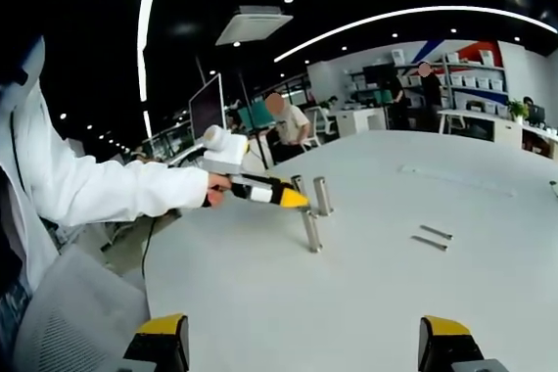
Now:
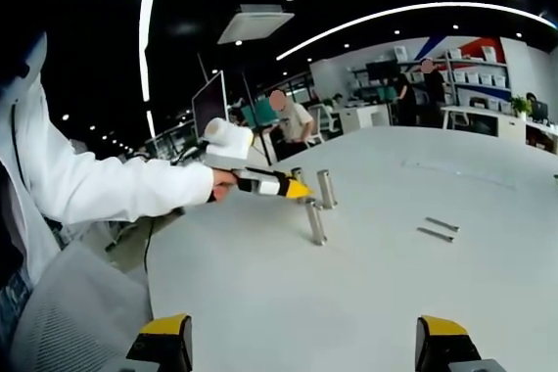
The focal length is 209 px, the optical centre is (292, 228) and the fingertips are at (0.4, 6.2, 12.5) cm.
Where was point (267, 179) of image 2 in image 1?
[259, 186]
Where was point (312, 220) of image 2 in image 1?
[308, 228]
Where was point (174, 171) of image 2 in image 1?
[171, 174]
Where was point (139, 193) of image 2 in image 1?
[138, 194]
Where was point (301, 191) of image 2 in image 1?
[297, 200]
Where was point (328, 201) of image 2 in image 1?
[324, 208]
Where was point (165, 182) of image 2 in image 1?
[163, 184]
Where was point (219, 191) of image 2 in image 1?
[214, 196]
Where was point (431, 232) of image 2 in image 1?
[425, 240]
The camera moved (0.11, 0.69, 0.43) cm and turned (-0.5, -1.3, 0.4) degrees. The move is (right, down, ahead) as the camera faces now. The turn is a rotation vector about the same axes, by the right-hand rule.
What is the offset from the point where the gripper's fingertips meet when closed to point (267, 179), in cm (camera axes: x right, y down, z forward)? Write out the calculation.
Same point in image 1: (259, 186)
Lens distortion: small
With the camera's turn undone = (259, 186) rotated by (0.5, 1.3, -0.4) degrees = (263, 184)
Parallax in y = 184 − 179 = 5 px, too small to triangulate
Depth ≈ 31.3 cm
Right of the camera = (x − centre x) × depth / focal length = (267 − 292) × 31.3 / 209 = -3.7 cm
Down from the camera = (y − centre y) × depth / focal length = (179 − 228) × 31.3 / 209 = -7.3 cm
Offset = (right, down, depth) − fingertips = (-3.7, -7.3, 31.3) − (0.4, 6.2, 12.5) = (-4.1, -13.5, 18.8) cm
Would closing now pinch that exact spot? no
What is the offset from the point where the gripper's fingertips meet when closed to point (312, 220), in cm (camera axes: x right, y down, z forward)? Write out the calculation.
Same point in image 1: (308, 228)
Lens distortion: small
With the camera's turn undone = (308, 228) rotated by (0.5, 1.3, -0.4) degrees = (313, 226)
Parallax in y = 226 − 220 = 6 px, too small to triangulate
Depth ≈ 25.5 cm
Right of the camera = (x − centre x) × depth / focal length = (312 − 292) × 25.5 / 209 = 2.4 cm
Down from the camera = (y − centre y) × depth / focal length = (220 − 228) × 25.5 / 209 = -1.0 cm
Offset = (right, down, depth) − fingertips = (2.4, -1.0, 25.5) − (0.4, 6.2, 12.5) = (2.0, -7.2, 13.0) cm
Would closing now pinch that exact spot? no
